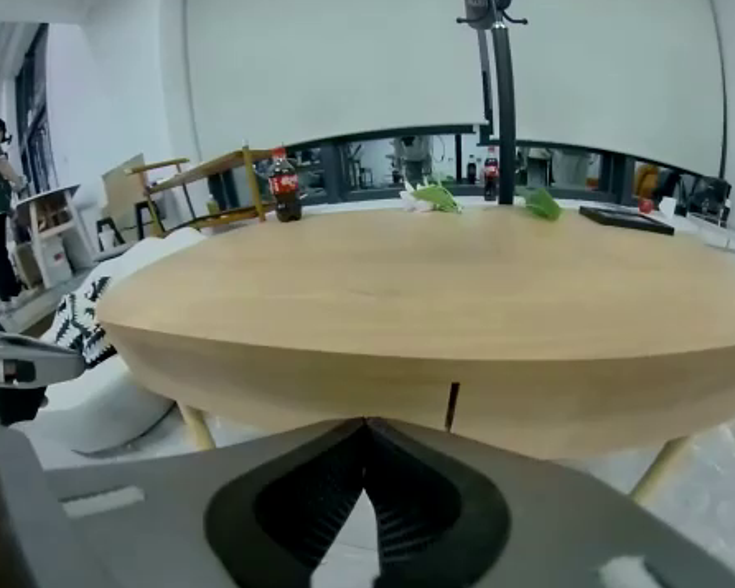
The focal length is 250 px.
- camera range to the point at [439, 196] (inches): 17.1
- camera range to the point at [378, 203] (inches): 49.8
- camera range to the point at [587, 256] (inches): 7.7
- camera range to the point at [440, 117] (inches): 40.0
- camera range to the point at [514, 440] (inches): 5.2
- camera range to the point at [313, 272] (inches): 8.5
